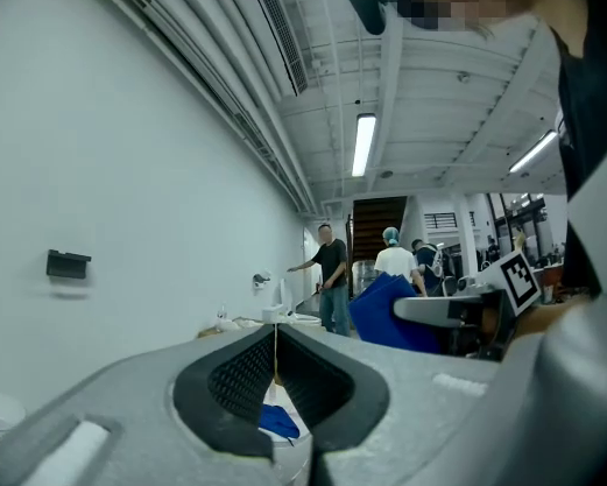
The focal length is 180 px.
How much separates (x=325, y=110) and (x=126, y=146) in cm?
201.3

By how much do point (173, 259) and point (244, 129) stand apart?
1.650 m

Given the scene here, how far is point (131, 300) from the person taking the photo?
1.998 feet

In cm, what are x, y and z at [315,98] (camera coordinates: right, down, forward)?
(17.8, -158.7, 162.9)

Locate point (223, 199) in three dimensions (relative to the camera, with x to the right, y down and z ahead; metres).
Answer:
(-0.725, -0.396, 1.471)

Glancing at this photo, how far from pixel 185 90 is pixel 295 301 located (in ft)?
12.473

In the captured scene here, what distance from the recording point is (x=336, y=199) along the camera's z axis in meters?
3.767

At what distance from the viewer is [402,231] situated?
4349 mm

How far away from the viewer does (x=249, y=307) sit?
1.809 metres

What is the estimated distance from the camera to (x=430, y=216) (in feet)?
11.867

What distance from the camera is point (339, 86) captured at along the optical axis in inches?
50.10

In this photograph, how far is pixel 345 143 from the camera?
2408 mm

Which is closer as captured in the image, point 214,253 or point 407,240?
point 214,253

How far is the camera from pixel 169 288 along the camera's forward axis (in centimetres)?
86.0

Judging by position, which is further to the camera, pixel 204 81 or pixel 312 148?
pixel 312 148

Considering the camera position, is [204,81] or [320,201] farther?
[320,201]

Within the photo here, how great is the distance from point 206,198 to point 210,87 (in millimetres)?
1046
